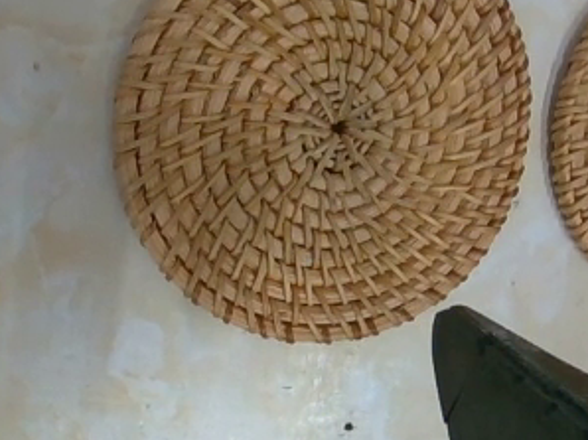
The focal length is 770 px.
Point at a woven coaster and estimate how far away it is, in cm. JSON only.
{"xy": [324, 123], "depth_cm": 18.7}
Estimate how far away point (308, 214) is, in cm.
19.1
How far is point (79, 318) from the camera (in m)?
0.191
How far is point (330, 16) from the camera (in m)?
0.182
